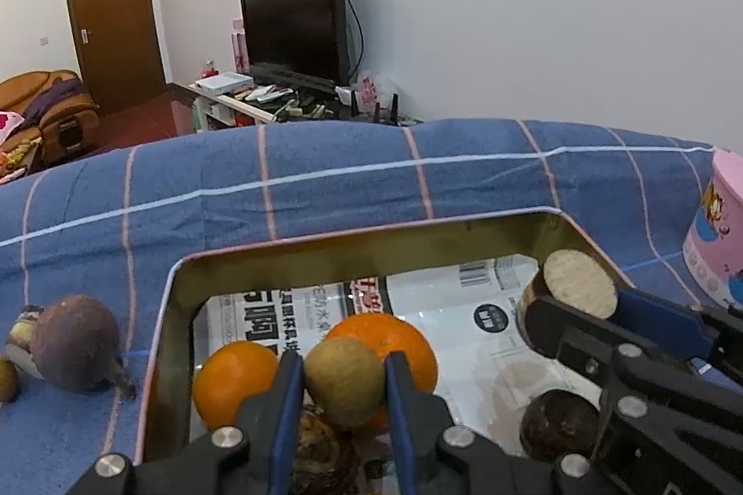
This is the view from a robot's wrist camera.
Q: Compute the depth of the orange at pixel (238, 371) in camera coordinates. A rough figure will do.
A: 136 mm
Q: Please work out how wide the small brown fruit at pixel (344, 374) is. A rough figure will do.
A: 23 mm
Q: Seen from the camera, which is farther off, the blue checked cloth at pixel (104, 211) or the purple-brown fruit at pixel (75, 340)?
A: The blue checked cloth
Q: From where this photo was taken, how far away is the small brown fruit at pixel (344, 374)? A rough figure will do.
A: 109 mm
